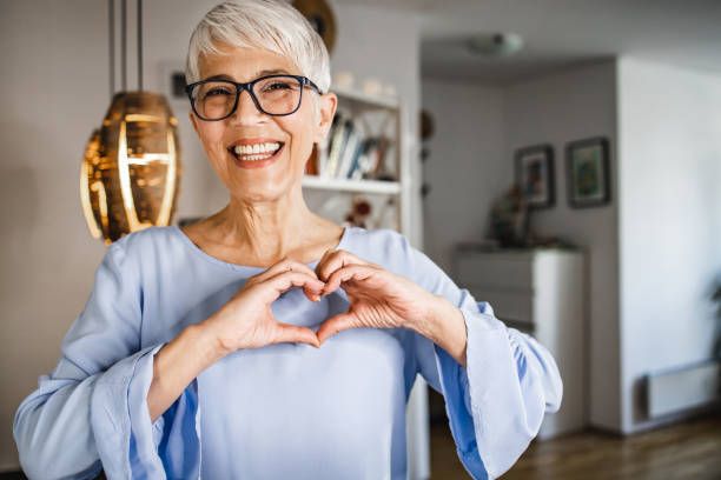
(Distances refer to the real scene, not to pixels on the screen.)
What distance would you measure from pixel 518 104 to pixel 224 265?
402cm

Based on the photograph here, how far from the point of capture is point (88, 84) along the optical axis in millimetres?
1099

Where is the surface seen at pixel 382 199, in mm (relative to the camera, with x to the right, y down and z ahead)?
(97, -182, 2807)

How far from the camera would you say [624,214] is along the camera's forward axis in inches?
152

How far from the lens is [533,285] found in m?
3.83

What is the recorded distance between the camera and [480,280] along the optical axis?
4.23 meters

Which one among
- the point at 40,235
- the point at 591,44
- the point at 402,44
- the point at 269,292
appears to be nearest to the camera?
the point at 269,292

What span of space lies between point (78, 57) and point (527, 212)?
383cm

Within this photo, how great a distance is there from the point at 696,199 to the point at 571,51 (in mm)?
1449

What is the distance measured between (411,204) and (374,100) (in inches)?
29.4

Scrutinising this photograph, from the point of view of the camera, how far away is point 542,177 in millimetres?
4379

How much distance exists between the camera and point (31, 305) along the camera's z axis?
3.34 feet

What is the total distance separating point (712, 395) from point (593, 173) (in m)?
1.81

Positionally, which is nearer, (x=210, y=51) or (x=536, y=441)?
(x=210, y=51)

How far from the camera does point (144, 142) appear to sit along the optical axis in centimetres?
119

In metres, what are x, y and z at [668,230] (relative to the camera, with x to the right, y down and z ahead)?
(2.01, -0.07, 4.10)

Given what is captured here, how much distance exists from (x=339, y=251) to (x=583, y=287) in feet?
11.9

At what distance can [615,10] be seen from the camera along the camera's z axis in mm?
2984

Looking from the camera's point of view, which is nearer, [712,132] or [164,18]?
[164,18]

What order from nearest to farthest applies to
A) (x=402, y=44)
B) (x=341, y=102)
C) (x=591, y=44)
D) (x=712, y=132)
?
1. (x=341, y=102)
2. (x=402, y=44)
3. (x=591, y=44)
4. (x=712, y=132)

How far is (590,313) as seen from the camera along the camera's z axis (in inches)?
159

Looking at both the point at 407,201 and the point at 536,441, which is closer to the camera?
the point at 407,201

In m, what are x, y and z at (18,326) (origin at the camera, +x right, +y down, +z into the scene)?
(-0.54, 0.14, 0.99)
